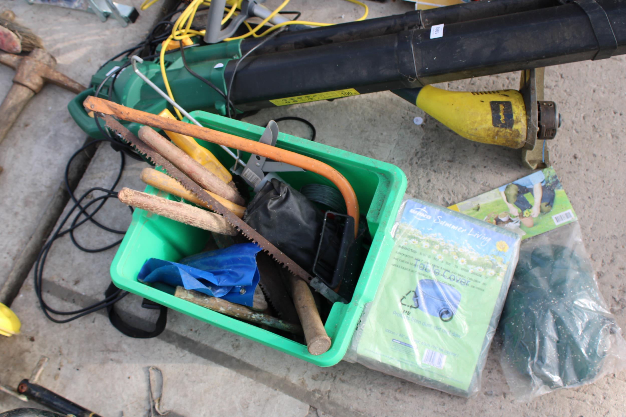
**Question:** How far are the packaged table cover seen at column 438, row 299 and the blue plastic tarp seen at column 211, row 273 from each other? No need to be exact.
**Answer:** 45 cm

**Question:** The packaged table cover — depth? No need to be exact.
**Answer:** 98 cm

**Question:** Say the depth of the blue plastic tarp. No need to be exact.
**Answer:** 88 cm

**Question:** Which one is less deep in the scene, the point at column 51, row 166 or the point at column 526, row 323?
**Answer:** the point at column 526, row 323

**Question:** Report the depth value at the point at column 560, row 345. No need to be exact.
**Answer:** 95 cm

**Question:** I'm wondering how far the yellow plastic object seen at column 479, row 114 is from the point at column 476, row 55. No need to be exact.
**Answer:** 12 cm

